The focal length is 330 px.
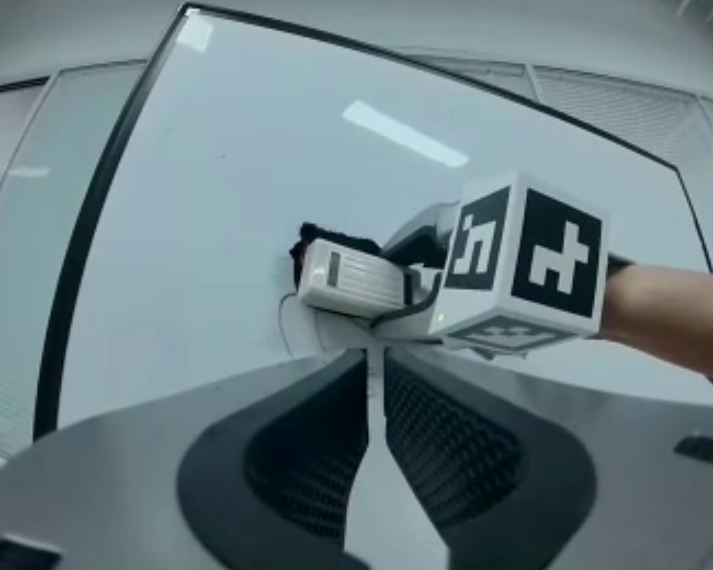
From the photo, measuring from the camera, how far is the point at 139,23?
111.0 cm

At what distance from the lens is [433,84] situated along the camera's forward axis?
405mm

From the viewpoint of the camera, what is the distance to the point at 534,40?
1.100 metres

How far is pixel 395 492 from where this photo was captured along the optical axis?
287mm

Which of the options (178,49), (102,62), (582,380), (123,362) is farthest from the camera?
(102,62)

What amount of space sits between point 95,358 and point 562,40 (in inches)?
74.19

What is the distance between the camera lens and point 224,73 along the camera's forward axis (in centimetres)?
30.9

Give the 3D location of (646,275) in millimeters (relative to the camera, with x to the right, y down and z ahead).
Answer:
(165, 4, 156)

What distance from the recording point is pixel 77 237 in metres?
0.241

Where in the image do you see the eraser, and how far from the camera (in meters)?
(352, 279), 0.273 meters

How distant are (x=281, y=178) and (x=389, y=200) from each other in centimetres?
11.6

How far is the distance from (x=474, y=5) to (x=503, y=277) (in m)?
1.700

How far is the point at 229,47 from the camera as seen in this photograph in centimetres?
31.6

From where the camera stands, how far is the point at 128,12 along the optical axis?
3.668 ft

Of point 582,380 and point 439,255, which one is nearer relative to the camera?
point 439,255

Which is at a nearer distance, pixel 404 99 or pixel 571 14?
pixel 404 99

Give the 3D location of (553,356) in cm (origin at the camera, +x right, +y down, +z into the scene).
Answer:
(23.2, 9.5, 37.0)

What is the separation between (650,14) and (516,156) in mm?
2250
